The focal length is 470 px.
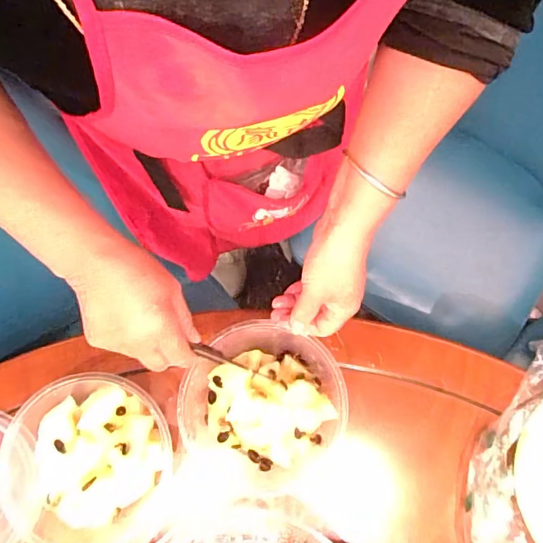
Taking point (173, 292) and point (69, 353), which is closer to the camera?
point (173, 292)

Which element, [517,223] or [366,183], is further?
[517,223]

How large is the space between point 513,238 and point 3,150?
79.6 centimetres

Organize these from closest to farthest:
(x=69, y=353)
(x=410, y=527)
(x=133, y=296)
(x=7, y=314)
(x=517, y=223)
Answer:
(x=133, y=296)
(x=410, y=527)
(x=69, y=353)
(x=7, y=314)
(x=517, y=223)

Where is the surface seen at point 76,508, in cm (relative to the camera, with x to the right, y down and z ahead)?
(-19.3, 23.6, 46.8)

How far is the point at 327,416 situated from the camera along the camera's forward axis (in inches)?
18.46

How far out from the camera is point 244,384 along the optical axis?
0.476 metres

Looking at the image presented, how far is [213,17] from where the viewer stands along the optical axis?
0.734ft

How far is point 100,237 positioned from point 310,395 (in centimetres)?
25.3

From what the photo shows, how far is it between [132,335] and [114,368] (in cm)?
17.0

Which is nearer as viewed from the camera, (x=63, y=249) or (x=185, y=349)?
(x=63, y=249)

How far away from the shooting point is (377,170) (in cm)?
39.3

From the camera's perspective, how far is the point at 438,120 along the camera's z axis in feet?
1.212

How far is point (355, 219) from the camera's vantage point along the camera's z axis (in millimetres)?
408

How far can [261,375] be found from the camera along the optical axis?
19.08 inches

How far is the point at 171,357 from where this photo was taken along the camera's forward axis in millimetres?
415

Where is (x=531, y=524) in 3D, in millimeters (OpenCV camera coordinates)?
(265, 258, 471)

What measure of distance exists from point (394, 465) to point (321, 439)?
0.113m

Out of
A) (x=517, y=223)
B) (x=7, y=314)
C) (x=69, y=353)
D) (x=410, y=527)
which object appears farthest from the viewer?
(x=517, y=223)

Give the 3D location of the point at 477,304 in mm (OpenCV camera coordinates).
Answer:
(370, 59, 832)

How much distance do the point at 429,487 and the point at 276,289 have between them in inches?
32.63

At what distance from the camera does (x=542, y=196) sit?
82.2 cm

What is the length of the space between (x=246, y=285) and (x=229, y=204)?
0.689 m
